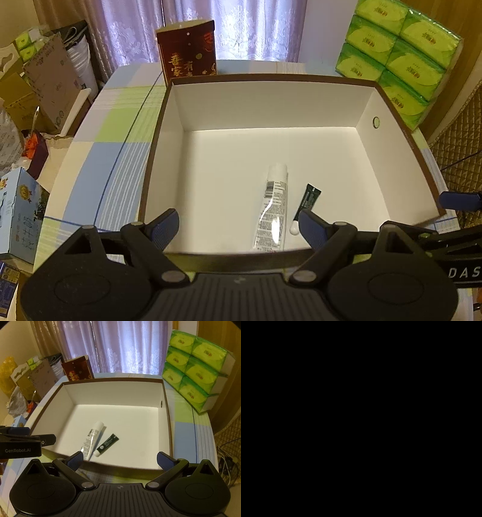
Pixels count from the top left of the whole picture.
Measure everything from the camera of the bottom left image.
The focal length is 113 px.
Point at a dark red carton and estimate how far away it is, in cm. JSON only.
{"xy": [78, 369], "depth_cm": 39.3}
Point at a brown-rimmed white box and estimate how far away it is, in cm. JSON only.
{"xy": [70, 396], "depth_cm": 40.6}
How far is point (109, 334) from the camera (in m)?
1.01
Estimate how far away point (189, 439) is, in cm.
30.0
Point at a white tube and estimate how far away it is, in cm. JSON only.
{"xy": [92, 437], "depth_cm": 31.9}
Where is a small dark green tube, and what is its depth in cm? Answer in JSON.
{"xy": [108, 443], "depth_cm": 31.7}
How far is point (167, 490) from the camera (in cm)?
5.0
